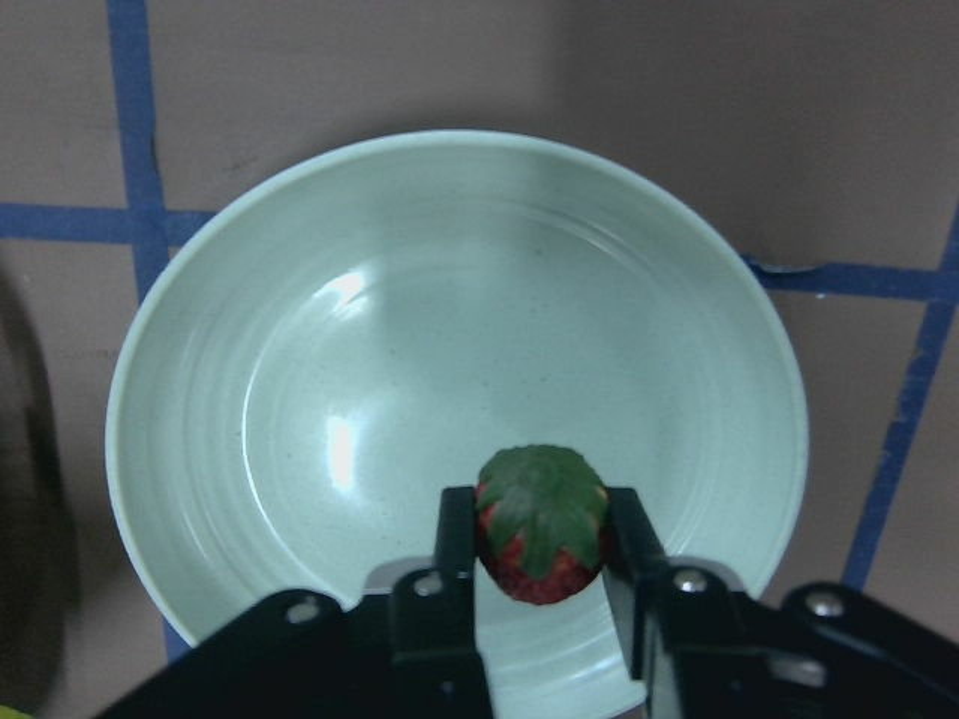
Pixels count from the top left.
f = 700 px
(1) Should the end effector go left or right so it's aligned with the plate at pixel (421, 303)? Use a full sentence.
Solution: In the photo, the plate at pixel (421, 303) is found to the left of the gripper.
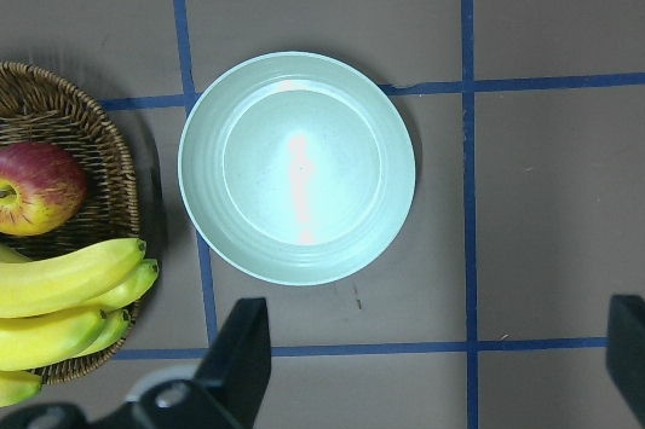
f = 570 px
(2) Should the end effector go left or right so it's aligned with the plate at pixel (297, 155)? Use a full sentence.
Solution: In the photo, the plate at pixel (297, 155) is found to the left of the gripper.
